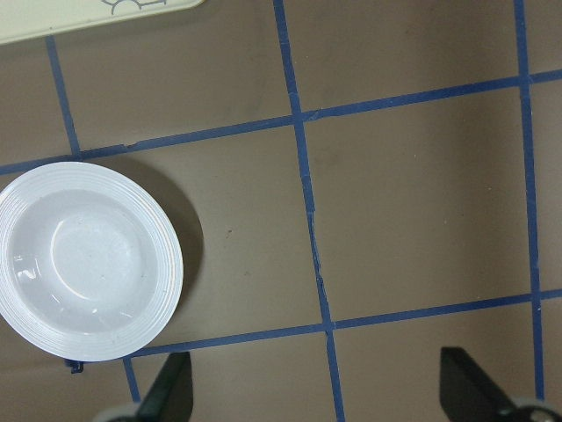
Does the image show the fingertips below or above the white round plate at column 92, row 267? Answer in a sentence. In the image, the fingertips are below the white round plate at column 92, row 267.
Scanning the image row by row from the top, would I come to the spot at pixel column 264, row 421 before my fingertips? No.
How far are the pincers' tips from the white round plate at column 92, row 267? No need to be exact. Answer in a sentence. The distance from the fingertips to the white round plate at column 92, row 267 is 38 centimetres.
